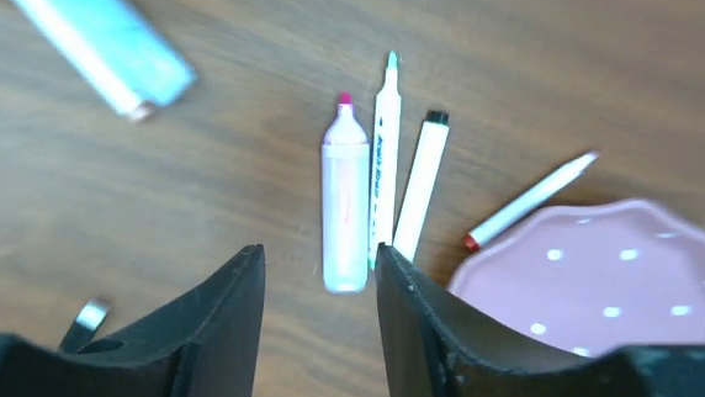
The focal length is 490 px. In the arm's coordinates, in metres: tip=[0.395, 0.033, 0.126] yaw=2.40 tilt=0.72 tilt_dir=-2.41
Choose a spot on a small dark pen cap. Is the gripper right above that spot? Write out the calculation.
Small dark pen cap: at (440, 117)
Where the gripper would land: (302, 196)
Offset right in the image ≈ 0.071 m
Offset up in the image ≈ 0.042 m
Image right, in the arm's axes = (cos(yaw), sin(yaw)) = (cos(2.40), sin(2.40)) = (-0.737, 0.675)
Image up, in the arm's axes = (-sin(yaw), cos(yaw)) = (-0.675, -0.737)
Move = offset right · image right + offset up · image up = 0.071 · (-0.737, 0.675) + 0.042 · (-0.675, -0.737) = (-0.081, 0.017) m
New position = tip + move = (0.395, 0.033) + (-0.081, 0.017) = (0.314, 0.050) m
Length of the move = √((-0.081)² + 0.017²) = 0.083 m
Lined up (within 0.02 m)? 0.083 ≥ 0.02, so no
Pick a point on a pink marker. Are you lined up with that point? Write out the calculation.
Pink marker: at (344, 151)
Where the gripper would land: (302, 196)
Offset right in the image ≈ 0.022 m
Offset up in the image ≈ 0.025 m
Image right, in the arm's axes = (cos(yaw), sin(yaw)) = (cos(2.40), sin(2.40)) = (-0.737, 0.675)
Image up, in the arm's axes = (-sin(yaw), cos(yaw)) = (-0.675, -0.737)
Move = offset right · image right + offset up · image up = 0.022 · (-0.737, 0.675) + 0.025 · (-0.675, -0.737) = (-0.033, -0.004) m
New position = tip + move = (0.395, 0.033) + (-0.033, -0.004) = (0.362, 0.029) m
Length of the move = √((-0.033)² + (-0.004)²) = 0.033 m
Lined up (within 0.02 m)? 0.033 ≥ 0.02, so no
